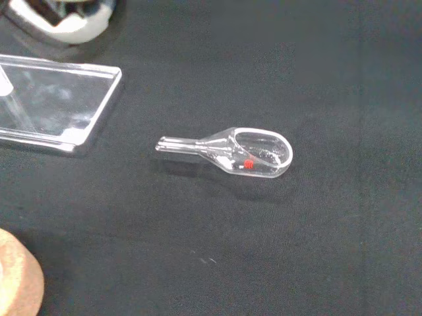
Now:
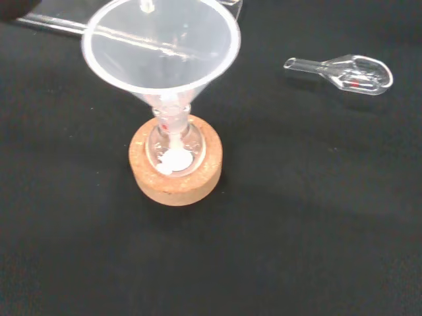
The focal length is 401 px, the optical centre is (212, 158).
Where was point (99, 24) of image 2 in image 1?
out of view
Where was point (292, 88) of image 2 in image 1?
[166, 175]
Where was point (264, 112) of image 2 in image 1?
[122, 211]
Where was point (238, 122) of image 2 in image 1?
[83, 228]
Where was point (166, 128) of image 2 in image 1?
out of view
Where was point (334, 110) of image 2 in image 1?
[217, 201]
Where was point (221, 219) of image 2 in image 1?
out of view
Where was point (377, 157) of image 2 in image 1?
[269, 269]
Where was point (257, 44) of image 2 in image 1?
[132, 121]
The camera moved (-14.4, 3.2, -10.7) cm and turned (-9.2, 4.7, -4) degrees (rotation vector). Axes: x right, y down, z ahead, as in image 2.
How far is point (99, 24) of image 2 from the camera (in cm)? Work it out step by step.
Same point in image 1: out of view, so can't triangulate
Depth ≈ 24.5 cm
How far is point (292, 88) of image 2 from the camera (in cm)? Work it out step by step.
Same point in image 1: (166, 175)
Lens distortion: small
Corrected for the turn = (166, 175) rotated by (9.2, -4.7, 4) degrees = (133, 106)
Shift in x = 133 − 292 = -159 px
Pixels from centre = 133 − 212 = -79 px
Depth = (focal length × move right − pixels from centre × move ahead) / shift = (401 × (-14.4) − (-79) × (-10.7)) / (-159) = (-5774.4 − 845.3) / (-159) = -6619.7 / (-159) = 41.6 cm
